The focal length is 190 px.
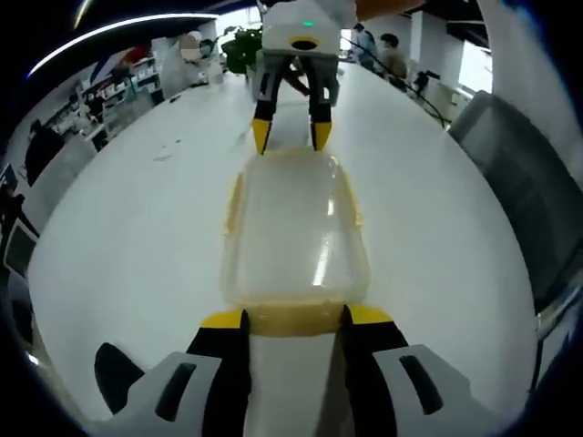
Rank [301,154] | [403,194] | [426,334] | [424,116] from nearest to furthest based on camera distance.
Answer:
[426,334] → [403,194] → [301,154] → [424,116]

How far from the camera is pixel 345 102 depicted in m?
0.397

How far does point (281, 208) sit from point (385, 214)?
10.0cm

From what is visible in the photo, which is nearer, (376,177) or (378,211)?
(378,211)

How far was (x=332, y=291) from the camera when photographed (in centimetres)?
12.1

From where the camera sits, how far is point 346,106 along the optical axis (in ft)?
1.226

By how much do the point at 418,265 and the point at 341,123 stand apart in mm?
271

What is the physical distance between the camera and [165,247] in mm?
155

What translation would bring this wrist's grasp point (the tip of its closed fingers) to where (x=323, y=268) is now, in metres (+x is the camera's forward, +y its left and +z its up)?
(0.009, -0.022, 0.016)

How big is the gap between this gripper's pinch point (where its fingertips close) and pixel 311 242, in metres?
0.042

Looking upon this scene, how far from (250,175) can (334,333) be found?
174 millimetres

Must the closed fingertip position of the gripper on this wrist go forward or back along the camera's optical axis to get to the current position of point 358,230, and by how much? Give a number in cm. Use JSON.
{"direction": "forward", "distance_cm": 3.2}

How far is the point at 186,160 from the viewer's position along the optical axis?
25.0 centimetres

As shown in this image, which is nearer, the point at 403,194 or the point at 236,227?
the point at 236,227

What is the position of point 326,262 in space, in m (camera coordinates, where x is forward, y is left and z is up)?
(0.136, -0.022, -0.032)

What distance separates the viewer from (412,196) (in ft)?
0.621

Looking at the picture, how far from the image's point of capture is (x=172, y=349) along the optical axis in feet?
0.317

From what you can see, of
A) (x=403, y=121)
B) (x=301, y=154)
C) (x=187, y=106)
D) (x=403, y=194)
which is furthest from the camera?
(x=187, y=106)

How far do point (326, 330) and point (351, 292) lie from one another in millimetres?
31

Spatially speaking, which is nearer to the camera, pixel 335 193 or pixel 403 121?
pixel 335 193

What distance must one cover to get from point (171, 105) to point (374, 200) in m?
0.887

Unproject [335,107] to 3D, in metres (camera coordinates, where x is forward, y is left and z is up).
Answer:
(0.365, -0.085, 0.241)

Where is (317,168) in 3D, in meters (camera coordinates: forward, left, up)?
(0.210, -0.023, 0.056)

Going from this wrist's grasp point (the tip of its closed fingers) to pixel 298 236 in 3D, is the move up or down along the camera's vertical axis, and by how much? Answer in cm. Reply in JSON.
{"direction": "up", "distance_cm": 3.7}

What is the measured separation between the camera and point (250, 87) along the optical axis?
55.7 cm

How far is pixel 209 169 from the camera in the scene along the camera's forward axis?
229mm

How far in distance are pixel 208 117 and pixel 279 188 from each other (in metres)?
0.335
